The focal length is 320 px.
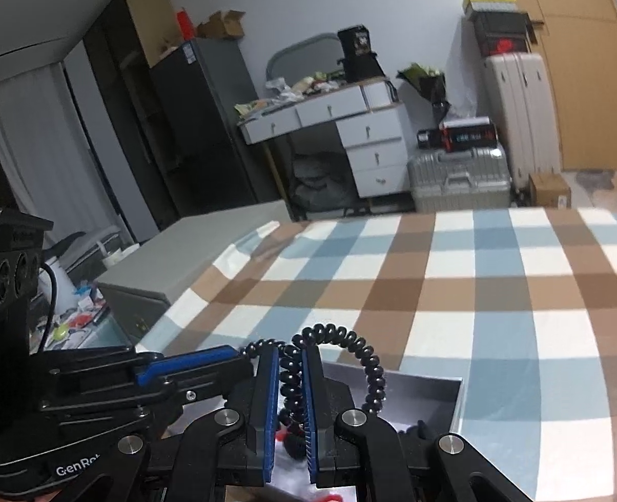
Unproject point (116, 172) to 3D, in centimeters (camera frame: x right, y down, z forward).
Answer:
(-185.9, -79.9, 261.1)

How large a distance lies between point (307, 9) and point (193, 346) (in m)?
2.19

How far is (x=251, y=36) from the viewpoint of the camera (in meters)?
1.92

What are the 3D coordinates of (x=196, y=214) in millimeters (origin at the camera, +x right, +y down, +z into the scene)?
(-917, -311, 2481)

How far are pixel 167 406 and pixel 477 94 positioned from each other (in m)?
2.11

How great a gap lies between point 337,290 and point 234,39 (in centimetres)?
232.6

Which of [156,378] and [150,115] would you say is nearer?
[156,378]

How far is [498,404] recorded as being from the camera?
7.40 inches

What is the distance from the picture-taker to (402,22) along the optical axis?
1.52 metres

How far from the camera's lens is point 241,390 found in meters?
0.09

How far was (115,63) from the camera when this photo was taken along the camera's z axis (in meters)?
1.99

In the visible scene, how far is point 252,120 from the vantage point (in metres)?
1.81

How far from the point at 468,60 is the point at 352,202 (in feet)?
3.94

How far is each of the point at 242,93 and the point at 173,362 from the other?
2.24m

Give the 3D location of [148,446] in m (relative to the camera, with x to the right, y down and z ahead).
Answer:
(-0.041, 0.050, 0.062)

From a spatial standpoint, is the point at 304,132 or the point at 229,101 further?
the point at 304,132

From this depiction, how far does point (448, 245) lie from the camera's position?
413mm

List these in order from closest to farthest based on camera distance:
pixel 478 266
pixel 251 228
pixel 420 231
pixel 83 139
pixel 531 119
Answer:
pixel 478 266 → pixel 420 231 → pixel 251 228 → pixel 531 119 → pixel 83 139

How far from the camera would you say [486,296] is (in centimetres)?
29.8

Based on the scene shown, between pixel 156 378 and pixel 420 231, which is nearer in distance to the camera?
pixel 156 378

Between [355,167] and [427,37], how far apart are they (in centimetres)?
98.8

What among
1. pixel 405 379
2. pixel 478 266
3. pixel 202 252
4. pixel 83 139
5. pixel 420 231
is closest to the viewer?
pixel 405 379

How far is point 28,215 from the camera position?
109 mm
